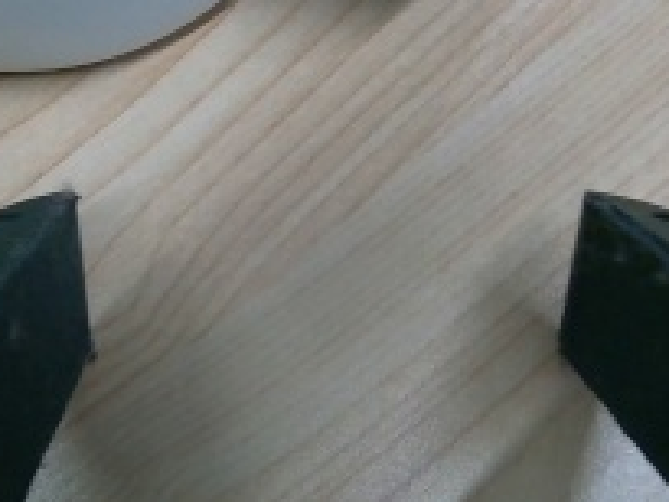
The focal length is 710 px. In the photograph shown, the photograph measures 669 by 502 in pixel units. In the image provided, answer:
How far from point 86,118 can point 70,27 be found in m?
0.015

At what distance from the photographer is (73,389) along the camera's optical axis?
0.090m

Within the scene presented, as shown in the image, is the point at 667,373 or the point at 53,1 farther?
the point at 53,1

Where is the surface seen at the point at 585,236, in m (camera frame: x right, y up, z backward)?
(0.031, 0.002, -0.091)

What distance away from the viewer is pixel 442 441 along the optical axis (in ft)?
0.328

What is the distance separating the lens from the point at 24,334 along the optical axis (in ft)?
0.236

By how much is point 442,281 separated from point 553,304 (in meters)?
0.017

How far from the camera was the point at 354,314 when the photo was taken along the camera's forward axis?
107mm

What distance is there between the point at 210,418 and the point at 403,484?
0.092 feet

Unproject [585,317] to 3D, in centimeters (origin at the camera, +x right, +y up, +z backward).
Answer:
(3.2, -0.8, -9.2)

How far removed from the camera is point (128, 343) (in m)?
0.102

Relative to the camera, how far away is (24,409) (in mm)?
72

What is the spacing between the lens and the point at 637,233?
83 mm

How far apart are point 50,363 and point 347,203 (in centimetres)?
5.4

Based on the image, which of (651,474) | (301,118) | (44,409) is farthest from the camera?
(301,118)

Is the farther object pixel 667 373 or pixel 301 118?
pixel 301 118

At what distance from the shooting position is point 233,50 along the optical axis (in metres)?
0.128

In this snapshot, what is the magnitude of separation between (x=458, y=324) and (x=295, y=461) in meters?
0.032

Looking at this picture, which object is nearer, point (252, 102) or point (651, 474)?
point (651, 474)

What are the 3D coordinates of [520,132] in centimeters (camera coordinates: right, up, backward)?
(3.1, 2.0, -12.4)

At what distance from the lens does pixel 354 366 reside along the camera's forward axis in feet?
0.340

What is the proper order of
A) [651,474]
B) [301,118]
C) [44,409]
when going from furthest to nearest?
[301,118]
[651,474]
[44,409]

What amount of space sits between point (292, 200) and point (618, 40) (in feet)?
0.228
